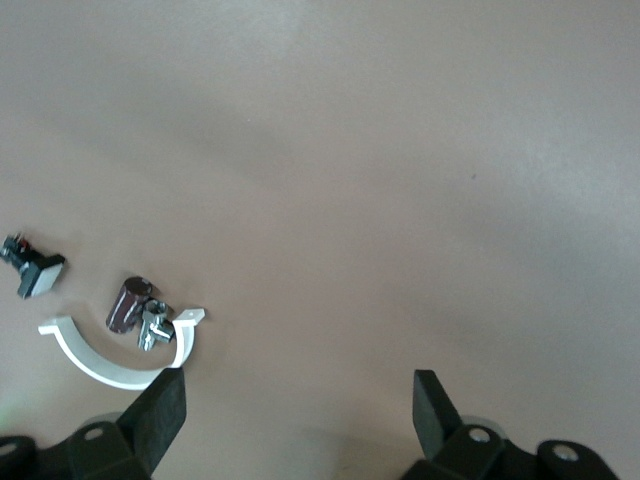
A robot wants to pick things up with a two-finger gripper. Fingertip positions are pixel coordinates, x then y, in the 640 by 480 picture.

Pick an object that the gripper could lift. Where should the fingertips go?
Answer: [[174, 314], [200, 328]]

